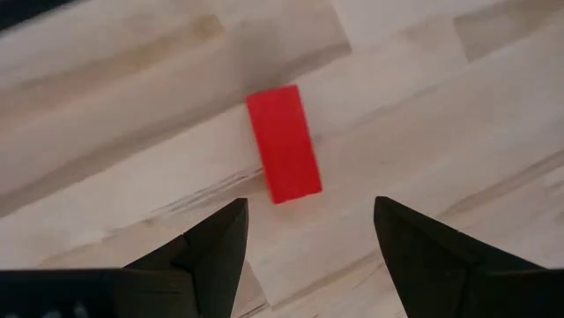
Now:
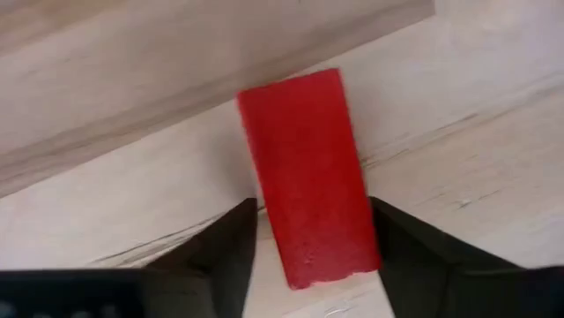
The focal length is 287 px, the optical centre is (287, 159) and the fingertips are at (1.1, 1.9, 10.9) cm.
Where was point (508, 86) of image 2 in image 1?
[399, 89]
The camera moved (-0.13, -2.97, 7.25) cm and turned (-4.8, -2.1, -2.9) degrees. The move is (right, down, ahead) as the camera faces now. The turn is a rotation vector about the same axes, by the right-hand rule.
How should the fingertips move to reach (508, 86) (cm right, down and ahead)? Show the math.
Same point in image 1: (399, 89)
Lens distortion: small
Without the rotation = (399, 89) rotated by (4.8, 2.1, 2.9) degrees = (418, 68)
Shift in x = 418 − 508 = -90 px
Pixels from centre = 418 − 287 = 131 px
Depth = (focal length × move right − pixels from centre × move ahead) ÷ shift = (287 × (-0.13) − 131 × 7.25) ÷ (-90) = (-37.31 − 949.75) ÷ (-90) = -987.06 ÷ (-90) = 11.0 cm
Right of the camera = (x − centre x) × depth ÷ focal length = (508 − 287) × 11.0 ÷ 287 = 8.5 cm
Down from the camera = (y − centre y) × depth ÷ focal length = (86 − 159) × 11.0 ÷ 287 = -2.8 cm
Offset = (right, down, depth) − fingertips = (8.5, -2.8, 11.0) − (1.1, 1.9, 10.9) = (7.4, -4.7, 0.1) cm
Between the fingers? no
